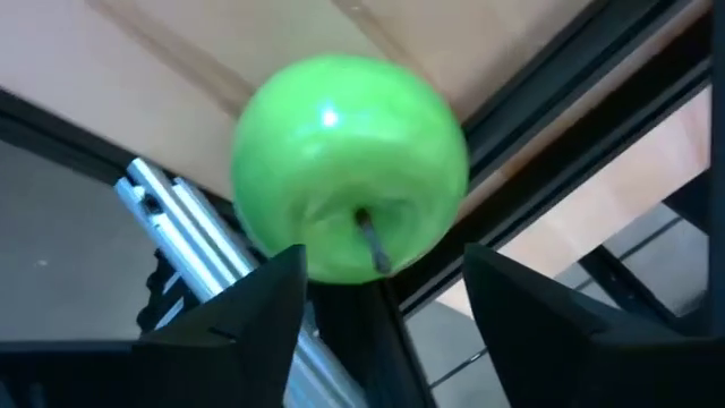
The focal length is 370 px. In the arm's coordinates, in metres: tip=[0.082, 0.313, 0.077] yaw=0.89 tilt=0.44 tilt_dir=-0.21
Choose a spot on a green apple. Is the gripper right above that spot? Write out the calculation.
Green apple: at (344, 160)
Going straight down, the gripper lands at: (376, 204)
Offset right in the picture ≈ -0.011 m
Offset up in the picture ≈ 0.020 m
Picture right, in the arm's axes = (cos(yaw), sin(yaw)) = (cos(0.89), sin(0.89)) = (0.629, 0.777)
Picture up, in the arm's axes = (-sin(yaw), cos(yaw)) = (-0.777, 0.629)
Move = offset right × picture right + offset up × picture up = -0.011 × (0.629, 0.777) + 0.020 × (-0.777, 0.629) = (-0.022, 0.004) m
Goal = tip + move = (0.082, 0.313) + (-0.022, 0.004) = (0.060, 0.317) m
Distance to move = √((-0.022)² + 0.004²) = 0.022 m
Lined up (within 0.02 m)? 0.022 ≥ 0.02, so no
